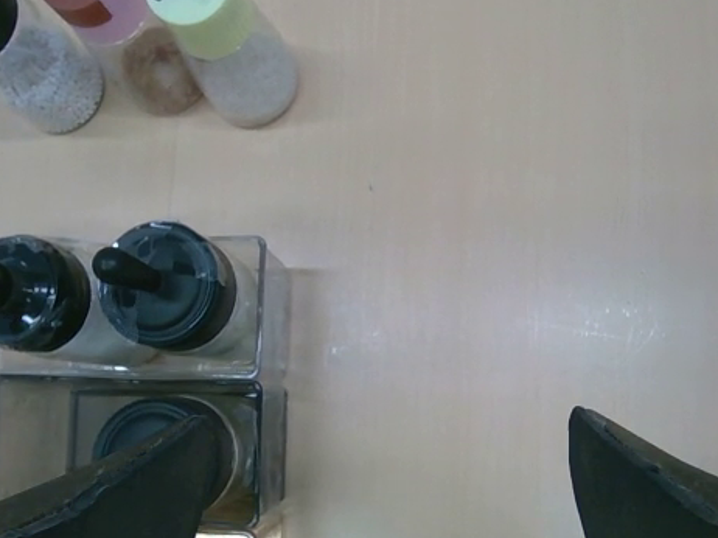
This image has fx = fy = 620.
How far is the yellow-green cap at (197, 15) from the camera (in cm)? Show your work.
Physical size ≈ 4.8 cm
Endpoints: (157, 15), (252, 15)
Apparent size = 252 - 157 = 95 px
Distance from the camera = focal length · physical size / apparent size = 620 · 4.8 / 95 = 31.3 cm
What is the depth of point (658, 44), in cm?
39.6
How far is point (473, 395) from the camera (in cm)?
38.6
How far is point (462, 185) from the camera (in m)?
0.398
